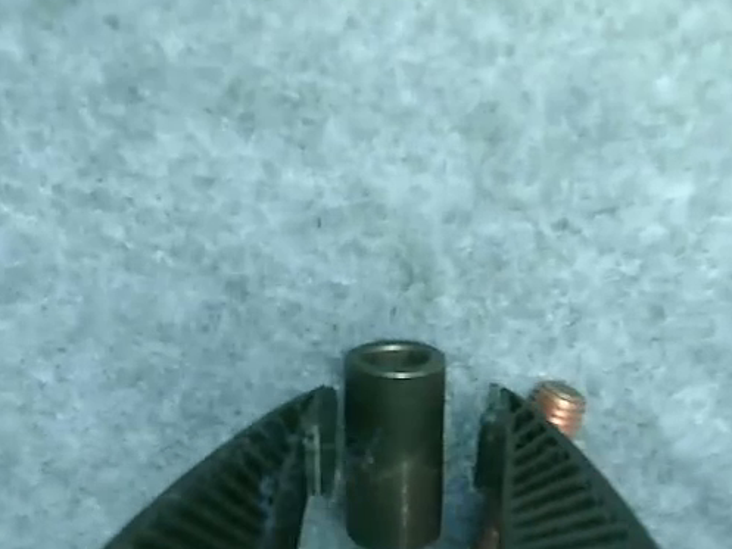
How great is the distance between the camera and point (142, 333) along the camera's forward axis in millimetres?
129

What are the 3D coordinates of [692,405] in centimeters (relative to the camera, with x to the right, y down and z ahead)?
(6.0, 2.4, 12.0)

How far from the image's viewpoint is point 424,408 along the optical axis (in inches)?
4.26

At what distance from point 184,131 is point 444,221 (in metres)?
0.05

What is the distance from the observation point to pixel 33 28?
117 mm

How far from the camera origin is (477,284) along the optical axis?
120 millimetres

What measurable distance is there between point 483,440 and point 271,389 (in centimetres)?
4.2

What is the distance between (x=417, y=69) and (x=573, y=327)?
53 millimetres

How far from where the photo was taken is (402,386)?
10.6cm

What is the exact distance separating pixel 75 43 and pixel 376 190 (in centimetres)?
5.7

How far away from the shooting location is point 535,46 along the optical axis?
109 millimetres

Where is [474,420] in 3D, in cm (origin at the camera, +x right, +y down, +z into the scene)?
(2.1, 2.8, 12.6)

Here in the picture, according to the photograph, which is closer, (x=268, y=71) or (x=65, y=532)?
(x=268, y=71)

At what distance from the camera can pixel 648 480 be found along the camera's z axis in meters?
0.12

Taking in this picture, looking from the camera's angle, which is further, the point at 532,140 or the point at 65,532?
the point at 65,532

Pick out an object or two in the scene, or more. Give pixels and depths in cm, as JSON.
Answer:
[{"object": "grey carpet", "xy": [121, 152], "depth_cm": 12.1}]

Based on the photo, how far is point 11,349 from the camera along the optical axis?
133 mm
